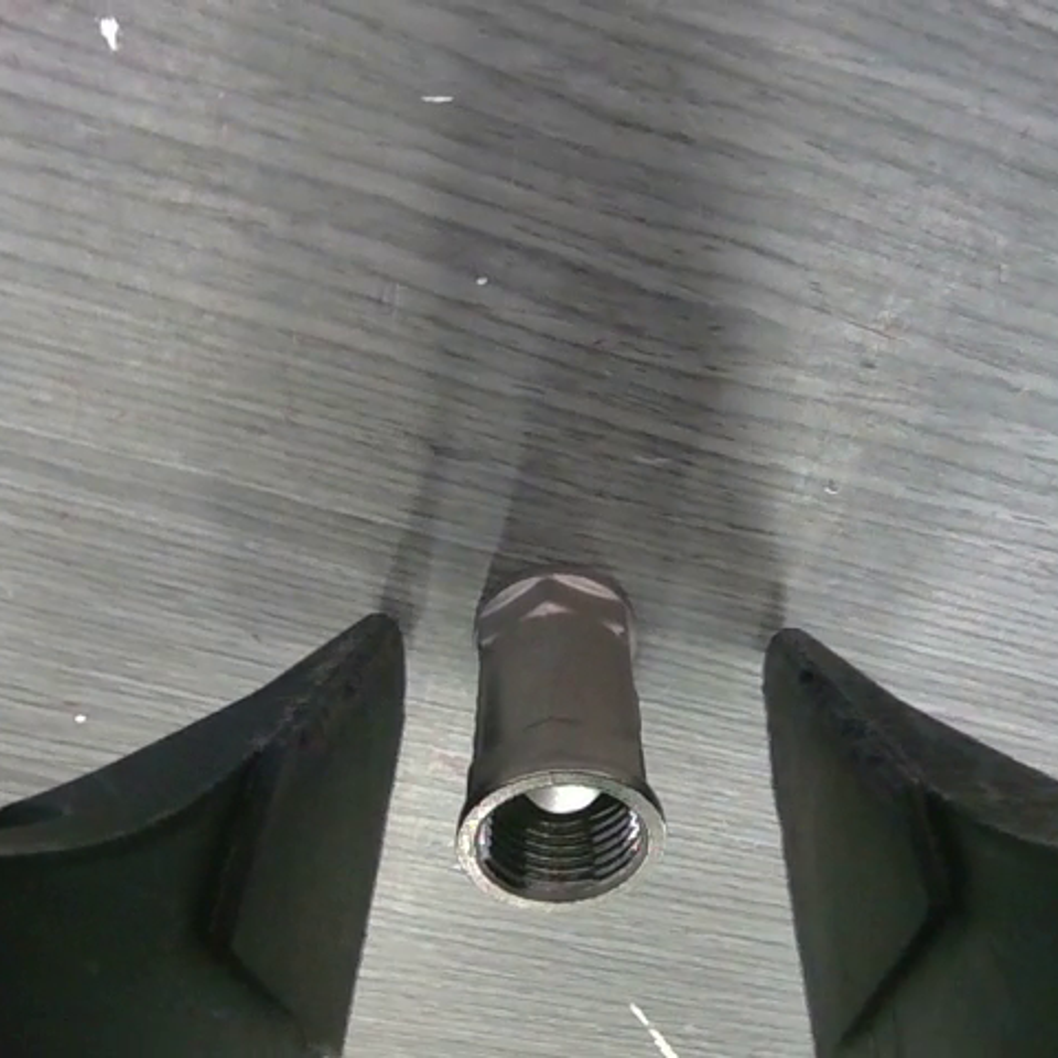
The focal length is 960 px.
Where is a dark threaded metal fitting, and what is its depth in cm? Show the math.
Pixel: (563, 816)
Opposite edges: (521, 578), (570, 902)
Span in the image = sqrt((570 - 521)^2 + (902 - 578)^2) = 328 px
True span: about 4.6 cm
Depth = focal length * true span / span in the image = 960 * 4.6 / 328 = 13.5 cm
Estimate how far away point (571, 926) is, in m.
0.19
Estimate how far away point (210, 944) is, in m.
0.07
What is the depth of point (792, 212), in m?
0.12
